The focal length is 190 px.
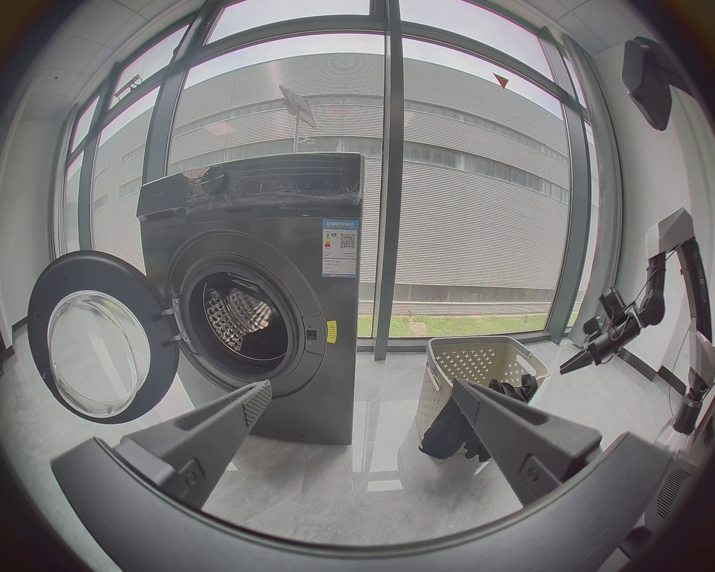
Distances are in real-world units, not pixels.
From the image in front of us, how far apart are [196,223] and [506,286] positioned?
5.059ft

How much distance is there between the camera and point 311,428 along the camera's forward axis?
50.8cm

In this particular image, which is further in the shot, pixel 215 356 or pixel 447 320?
pixel 447 320

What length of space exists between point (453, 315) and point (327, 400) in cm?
96.9

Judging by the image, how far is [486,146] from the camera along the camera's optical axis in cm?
82.0

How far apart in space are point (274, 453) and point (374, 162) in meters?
1.295

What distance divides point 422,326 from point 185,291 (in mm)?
1159

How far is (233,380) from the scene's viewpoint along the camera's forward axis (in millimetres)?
457

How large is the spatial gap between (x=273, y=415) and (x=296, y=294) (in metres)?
0.409

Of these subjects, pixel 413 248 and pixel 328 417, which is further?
pixel 413 248

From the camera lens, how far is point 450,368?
2.141ft

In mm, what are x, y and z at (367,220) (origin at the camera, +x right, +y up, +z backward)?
(55, 327, -947)

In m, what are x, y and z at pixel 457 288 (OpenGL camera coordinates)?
(0.610, -0.020, -1.093)

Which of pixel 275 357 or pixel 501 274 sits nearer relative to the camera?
pixel 275 357

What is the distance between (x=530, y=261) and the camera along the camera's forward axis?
104.4 centimetres

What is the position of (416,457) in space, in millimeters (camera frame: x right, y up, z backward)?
(204, -582, -504)

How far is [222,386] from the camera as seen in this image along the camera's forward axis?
1.519 ft

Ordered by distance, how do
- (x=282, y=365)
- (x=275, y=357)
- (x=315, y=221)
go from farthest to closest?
(x=275, y=357) → (x=282, y=365) → (x=315, y=221)

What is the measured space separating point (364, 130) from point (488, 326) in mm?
1434

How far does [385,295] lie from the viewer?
0.935m

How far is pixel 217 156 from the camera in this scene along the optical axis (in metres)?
0.826

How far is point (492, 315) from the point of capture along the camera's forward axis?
115.3 cm

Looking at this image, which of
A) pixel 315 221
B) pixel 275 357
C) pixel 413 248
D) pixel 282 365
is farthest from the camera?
pixel 413 248
